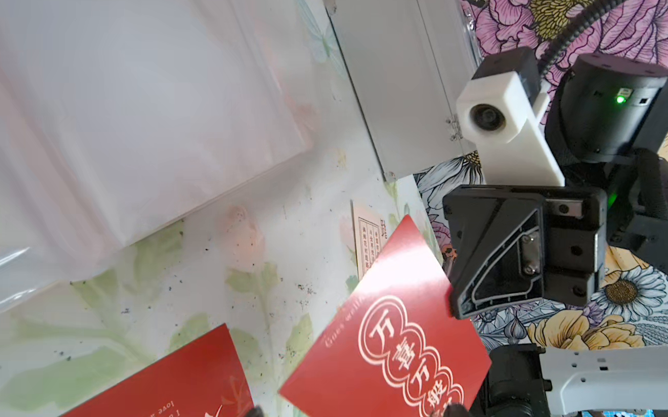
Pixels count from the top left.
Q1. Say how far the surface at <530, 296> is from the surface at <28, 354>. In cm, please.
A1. 26.6 cm

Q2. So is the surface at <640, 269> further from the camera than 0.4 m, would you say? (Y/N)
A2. Y

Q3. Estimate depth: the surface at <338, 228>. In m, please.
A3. 0.377 m

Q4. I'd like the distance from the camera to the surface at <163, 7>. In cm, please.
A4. 25.6 cm

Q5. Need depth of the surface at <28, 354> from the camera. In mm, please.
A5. 148 mm

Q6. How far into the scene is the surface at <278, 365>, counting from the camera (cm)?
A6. 25.4 cm

